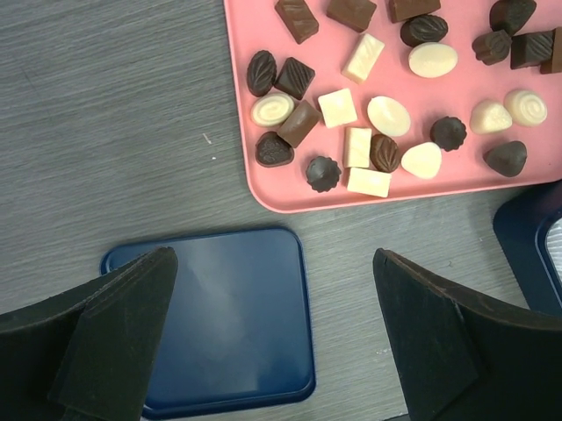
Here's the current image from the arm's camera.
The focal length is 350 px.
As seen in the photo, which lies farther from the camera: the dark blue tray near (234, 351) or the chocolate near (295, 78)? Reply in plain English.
As for the dark blue tray near (234, 351) and the chocolate near (295, 78), the farther away is the dark blue tray.

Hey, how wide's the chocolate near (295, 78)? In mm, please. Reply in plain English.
The real-world width of the chocolate near (295, 78) is close to 25 millimeters.

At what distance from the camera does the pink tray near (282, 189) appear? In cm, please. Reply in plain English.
The pink tray near (282, 189) has a depth from the camera of 31.0 centimeters.

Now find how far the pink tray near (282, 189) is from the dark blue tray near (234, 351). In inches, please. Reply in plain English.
The 3D distance between the dark blue tray near (234, 351) and the pink tray near (282, 189) comes to 6.7 inches.

